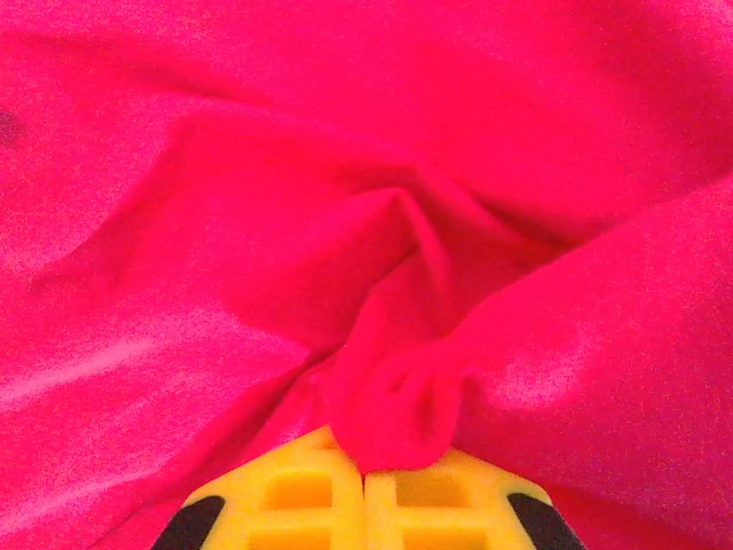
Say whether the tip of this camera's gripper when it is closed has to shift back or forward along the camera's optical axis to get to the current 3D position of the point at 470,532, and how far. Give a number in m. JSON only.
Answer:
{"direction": "back", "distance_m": 0.035}

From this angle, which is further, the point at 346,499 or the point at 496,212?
the point at 496,212

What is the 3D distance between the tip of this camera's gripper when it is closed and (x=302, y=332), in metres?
0.035

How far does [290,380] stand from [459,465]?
0.183 ft

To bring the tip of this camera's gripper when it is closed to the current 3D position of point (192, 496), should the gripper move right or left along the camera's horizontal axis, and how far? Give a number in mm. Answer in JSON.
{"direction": "left", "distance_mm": 25}

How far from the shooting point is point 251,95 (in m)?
0.113

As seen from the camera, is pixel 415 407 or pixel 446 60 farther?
pixel 446 60

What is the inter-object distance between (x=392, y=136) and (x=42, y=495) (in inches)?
5.09

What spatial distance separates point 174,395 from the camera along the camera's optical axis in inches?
4.55

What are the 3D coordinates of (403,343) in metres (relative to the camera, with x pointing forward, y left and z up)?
(0.107, -0.010, -0.016)

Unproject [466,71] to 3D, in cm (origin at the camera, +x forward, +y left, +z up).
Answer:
(10.9, -2.6, 5.0)

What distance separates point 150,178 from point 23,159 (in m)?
0.034

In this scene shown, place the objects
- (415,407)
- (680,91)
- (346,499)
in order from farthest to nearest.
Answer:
(680,91) > (415,407) > (346,499)

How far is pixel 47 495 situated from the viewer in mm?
116

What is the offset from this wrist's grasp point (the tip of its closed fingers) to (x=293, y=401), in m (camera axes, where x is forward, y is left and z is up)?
(0.020, 0.017, 0.004)

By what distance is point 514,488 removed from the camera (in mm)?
64

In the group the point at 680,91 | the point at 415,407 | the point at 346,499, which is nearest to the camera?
the point at 346,499

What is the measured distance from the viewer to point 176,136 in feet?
0.371

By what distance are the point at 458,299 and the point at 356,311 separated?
0.026 metres

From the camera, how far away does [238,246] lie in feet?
0.388

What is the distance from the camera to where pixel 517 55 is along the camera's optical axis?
108mm

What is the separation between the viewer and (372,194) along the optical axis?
11.3 centimetres

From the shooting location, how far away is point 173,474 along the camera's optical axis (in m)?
0.115

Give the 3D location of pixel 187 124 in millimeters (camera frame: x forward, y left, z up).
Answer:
(113, 43, 38)
